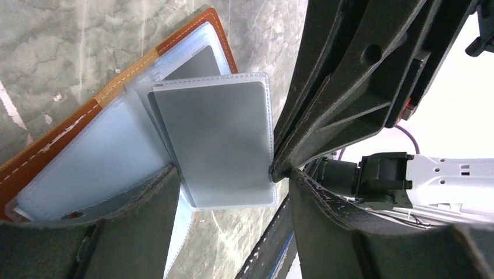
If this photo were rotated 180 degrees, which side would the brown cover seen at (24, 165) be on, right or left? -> right
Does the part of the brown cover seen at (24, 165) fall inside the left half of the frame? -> yes
